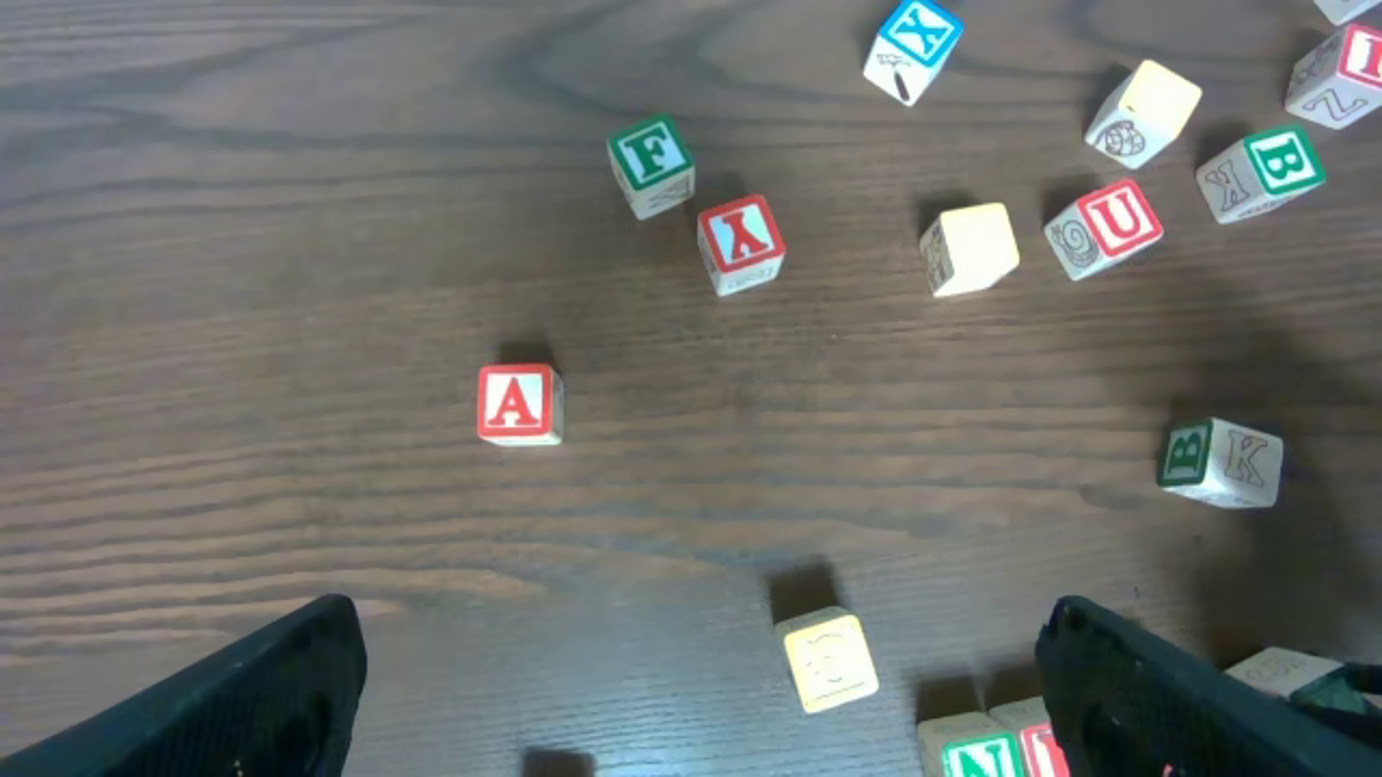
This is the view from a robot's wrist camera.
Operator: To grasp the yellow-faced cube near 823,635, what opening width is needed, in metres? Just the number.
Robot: 0.030
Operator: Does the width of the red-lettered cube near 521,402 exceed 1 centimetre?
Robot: yes
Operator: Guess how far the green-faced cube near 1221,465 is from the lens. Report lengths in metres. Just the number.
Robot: 0.285
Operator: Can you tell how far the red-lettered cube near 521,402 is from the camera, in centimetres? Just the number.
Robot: 28.5
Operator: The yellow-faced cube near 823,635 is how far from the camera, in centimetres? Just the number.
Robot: 27.0
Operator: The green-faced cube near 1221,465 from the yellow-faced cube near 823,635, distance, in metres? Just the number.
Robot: 0.178
